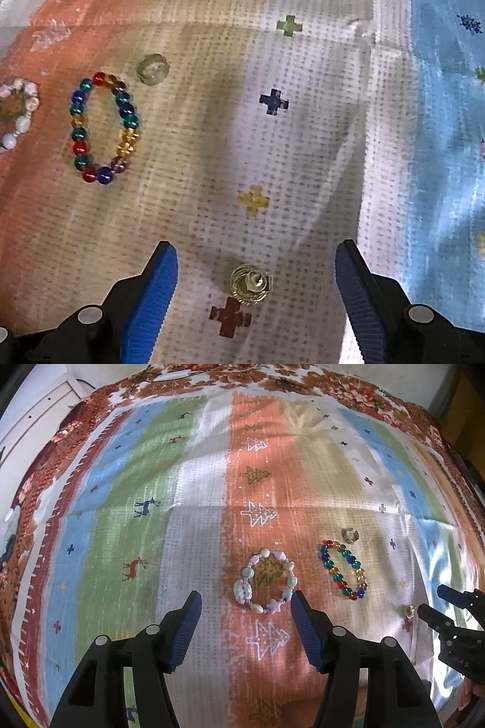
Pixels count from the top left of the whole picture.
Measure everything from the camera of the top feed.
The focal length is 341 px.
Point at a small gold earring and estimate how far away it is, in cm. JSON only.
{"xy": [250, 283], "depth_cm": 15.2}
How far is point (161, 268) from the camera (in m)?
0.100
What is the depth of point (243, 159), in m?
0.174
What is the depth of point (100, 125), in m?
0.184
